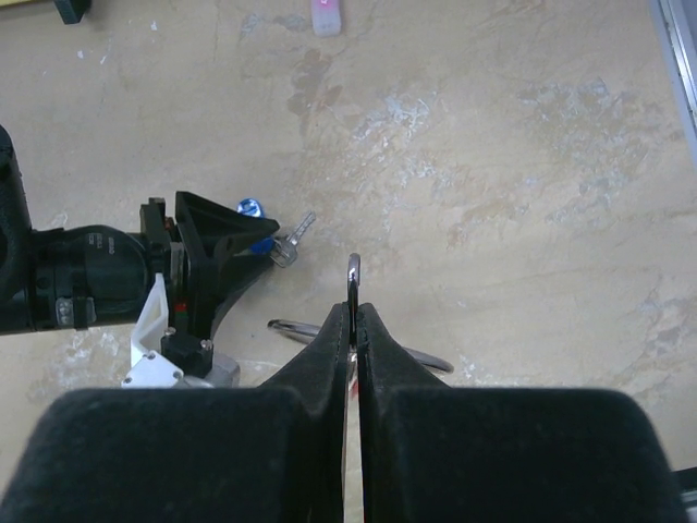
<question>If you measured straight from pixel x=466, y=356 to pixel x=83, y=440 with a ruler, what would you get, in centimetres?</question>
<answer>roughly 34.9 centimetres</answer>
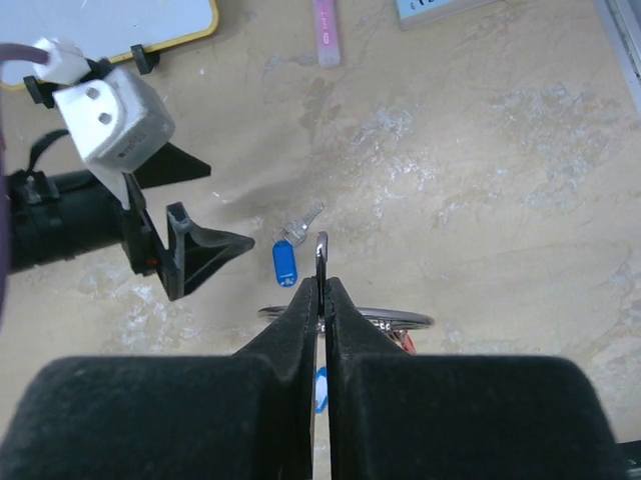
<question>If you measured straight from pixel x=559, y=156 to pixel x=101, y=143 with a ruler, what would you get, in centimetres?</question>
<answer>roughly 37.7 centimetres</answer>
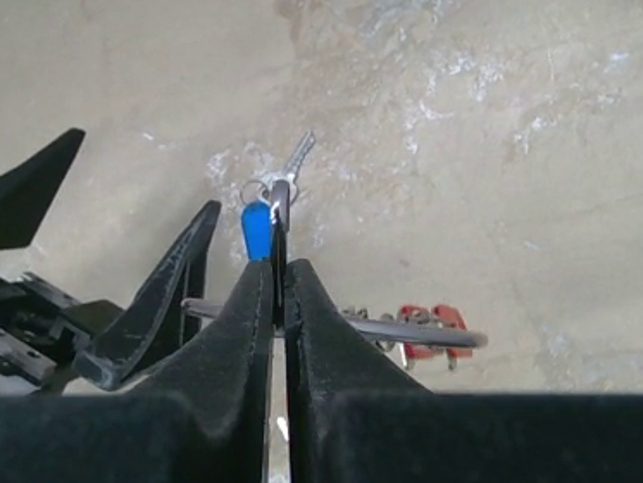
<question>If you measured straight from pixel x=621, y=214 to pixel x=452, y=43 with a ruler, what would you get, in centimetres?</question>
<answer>roughly 13.8 centimetres</answer>
